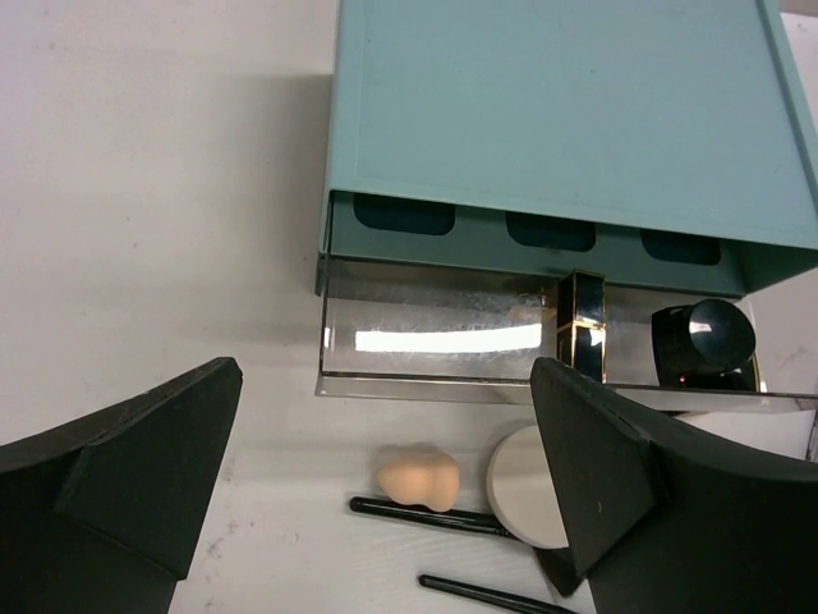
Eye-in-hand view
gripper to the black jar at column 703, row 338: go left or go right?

I'd say right.

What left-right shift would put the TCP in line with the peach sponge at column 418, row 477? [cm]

It comes to 1.0 cm to the right.

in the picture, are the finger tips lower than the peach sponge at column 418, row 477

No.

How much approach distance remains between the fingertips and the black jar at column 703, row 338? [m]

Around 0.095 m to go.

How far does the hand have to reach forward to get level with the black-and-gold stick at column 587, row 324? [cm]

About 11.1 cm, forward only.

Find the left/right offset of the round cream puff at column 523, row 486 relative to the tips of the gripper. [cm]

It's 8.8 cm to the right.

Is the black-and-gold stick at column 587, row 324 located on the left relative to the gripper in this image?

no

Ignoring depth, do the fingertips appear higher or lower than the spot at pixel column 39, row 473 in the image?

The fingertips are higher in the image.

